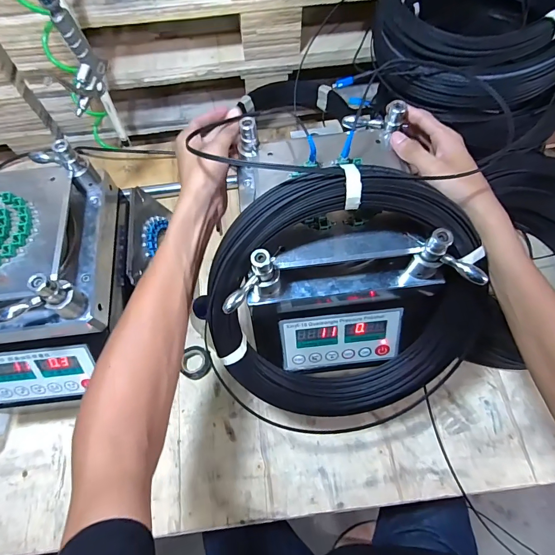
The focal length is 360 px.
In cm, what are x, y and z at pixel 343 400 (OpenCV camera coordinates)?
(8.5, 15.8, 45.4)

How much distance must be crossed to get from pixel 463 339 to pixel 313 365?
18.8 centimetres

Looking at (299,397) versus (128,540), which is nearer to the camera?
(128,540)

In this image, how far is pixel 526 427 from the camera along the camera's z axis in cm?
54.5

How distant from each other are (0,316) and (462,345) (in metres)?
0.51

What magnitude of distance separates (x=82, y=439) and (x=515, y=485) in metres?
0.58

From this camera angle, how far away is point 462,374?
1.888ft

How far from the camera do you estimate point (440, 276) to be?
0.39 m

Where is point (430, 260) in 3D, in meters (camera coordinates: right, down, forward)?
(0.156, -0.017, 0.366)

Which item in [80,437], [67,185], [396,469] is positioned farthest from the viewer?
[396,469]

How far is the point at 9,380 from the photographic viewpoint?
459 mm

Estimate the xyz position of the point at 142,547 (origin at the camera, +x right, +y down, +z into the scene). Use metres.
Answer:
(-0.088, 0.175, 0.226)

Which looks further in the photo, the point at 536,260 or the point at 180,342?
the point at 536,260

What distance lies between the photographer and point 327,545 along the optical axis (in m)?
1.10

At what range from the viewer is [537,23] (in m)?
0.51

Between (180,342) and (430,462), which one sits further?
(430,462)

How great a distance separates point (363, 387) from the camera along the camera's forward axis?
0.46m

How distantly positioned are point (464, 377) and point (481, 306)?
213 millimetres

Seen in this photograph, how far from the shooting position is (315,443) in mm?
546

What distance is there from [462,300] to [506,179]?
36.9 cm

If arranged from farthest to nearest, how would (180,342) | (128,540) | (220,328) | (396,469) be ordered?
(396,469) > (220,328) > (180,342) > (128,540)

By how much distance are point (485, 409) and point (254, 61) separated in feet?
2.63

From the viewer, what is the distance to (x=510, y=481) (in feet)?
1.69
